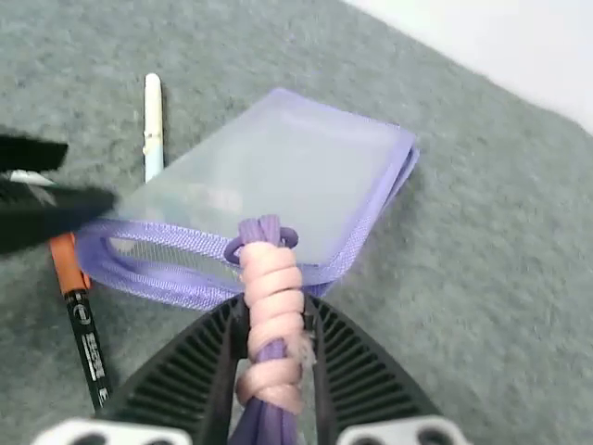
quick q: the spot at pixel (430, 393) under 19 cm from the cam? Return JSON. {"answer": false}
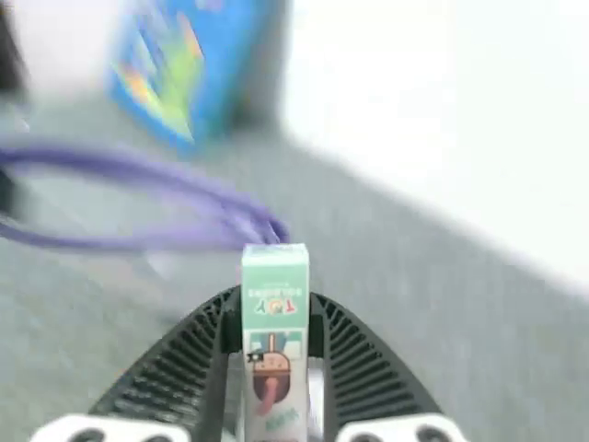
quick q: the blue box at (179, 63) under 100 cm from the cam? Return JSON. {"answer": true}
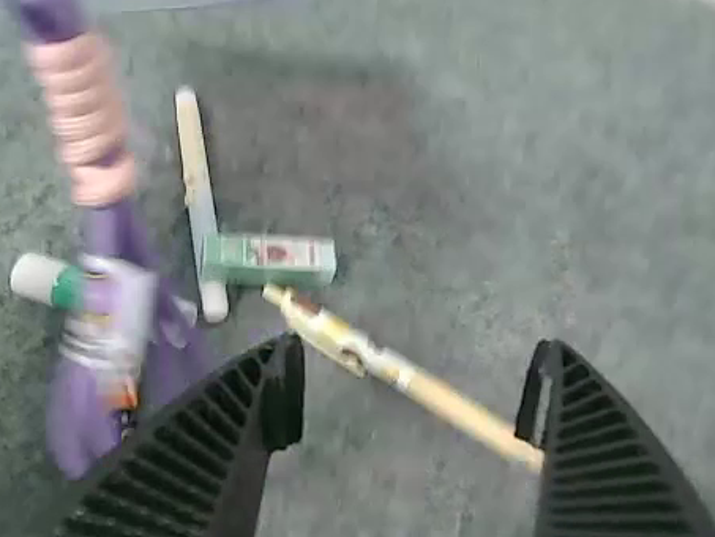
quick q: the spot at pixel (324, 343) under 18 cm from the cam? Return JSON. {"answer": false}
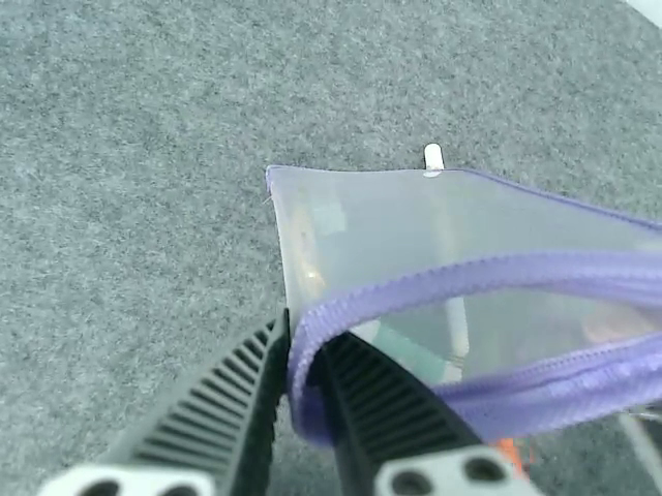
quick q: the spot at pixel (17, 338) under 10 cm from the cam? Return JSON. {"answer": false}
